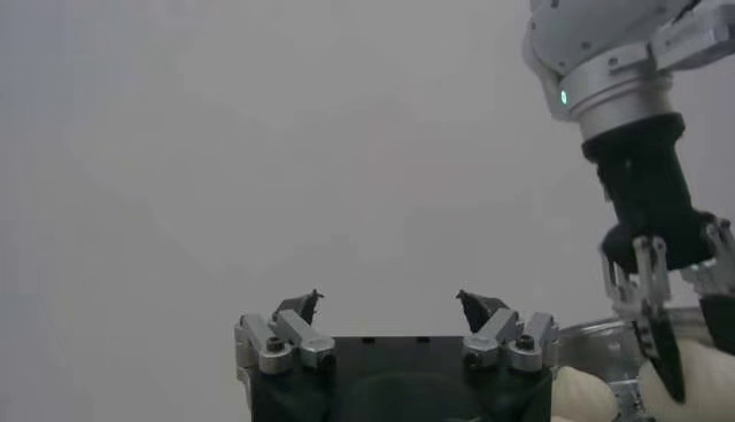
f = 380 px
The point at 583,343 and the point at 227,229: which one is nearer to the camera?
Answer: point at 583,343
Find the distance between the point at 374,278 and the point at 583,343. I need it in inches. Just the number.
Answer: 12.0
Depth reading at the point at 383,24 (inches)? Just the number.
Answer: 24.7
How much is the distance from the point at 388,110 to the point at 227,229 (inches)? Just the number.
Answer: 13.0
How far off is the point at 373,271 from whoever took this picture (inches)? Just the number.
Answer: 24.5
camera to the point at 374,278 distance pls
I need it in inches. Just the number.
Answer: 24.4
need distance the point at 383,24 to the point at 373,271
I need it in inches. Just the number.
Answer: 16.2
